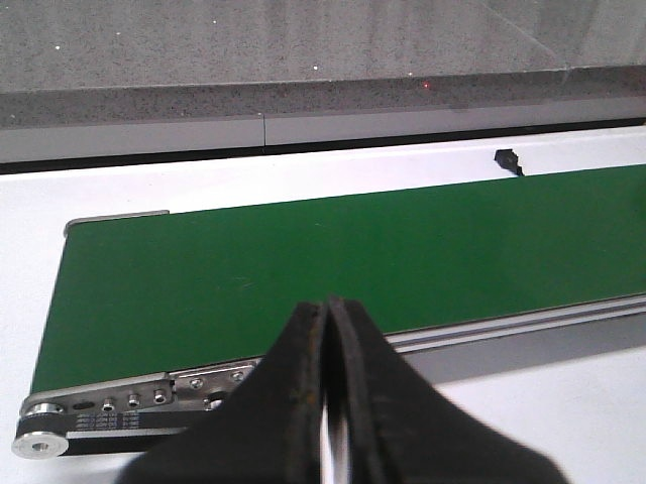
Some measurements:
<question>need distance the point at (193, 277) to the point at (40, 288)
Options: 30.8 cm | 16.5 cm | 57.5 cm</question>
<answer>16.5 cm</answer>
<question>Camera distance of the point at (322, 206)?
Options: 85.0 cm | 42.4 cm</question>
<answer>42.4 cm</answer>
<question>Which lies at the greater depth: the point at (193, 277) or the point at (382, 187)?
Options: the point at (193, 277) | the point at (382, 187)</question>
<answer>the point at (382, 187)</answer>
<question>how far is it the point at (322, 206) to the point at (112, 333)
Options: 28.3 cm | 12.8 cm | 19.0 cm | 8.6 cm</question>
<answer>19.0 cm</answer>
